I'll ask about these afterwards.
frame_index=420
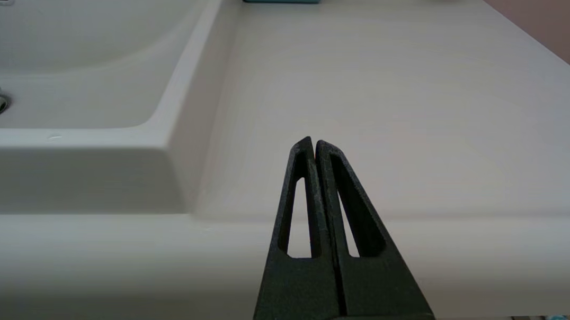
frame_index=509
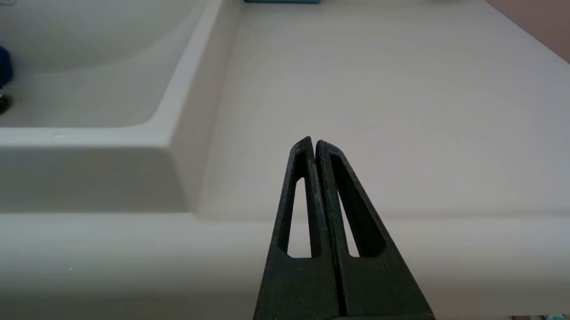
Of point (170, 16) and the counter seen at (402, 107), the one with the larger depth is point (170, 16).
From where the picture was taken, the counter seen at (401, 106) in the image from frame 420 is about 0.328 meters away.
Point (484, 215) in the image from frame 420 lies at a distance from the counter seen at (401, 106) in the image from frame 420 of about 0.133 meters.
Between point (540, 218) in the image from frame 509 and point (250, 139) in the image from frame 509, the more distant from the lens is point (250, 139) in the image from frame 509.
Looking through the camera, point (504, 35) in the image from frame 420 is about 0.447 meters away.
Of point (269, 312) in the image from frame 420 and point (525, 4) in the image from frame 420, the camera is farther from point (525, 4) in the image from frame 420.
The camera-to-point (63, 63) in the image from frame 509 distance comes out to 0.469 meters.
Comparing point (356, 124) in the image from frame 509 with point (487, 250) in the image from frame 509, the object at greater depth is point (356, 124) in the image from frame 509.
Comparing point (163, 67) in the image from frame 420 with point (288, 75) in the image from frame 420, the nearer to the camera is point (288, 75) in the image from frame 420.
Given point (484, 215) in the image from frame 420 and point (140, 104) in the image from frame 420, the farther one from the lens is point (140, 104) in the image from frame 420.
